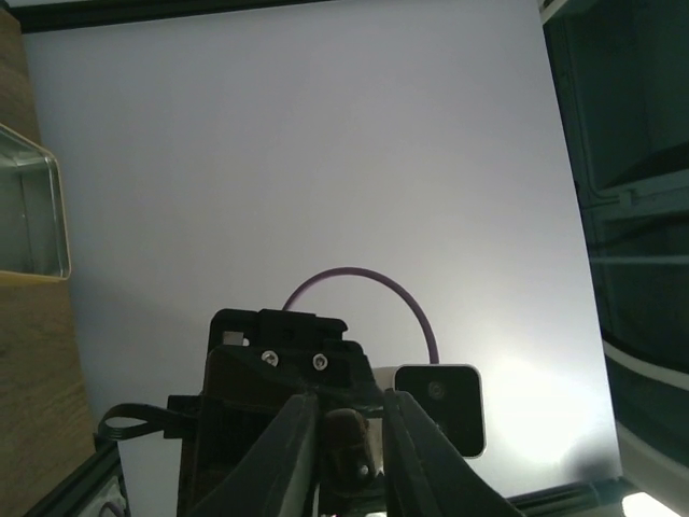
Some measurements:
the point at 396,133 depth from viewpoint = 805 mm
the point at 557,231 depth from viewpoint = 831 mm
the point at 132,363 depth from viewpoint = 741 mm
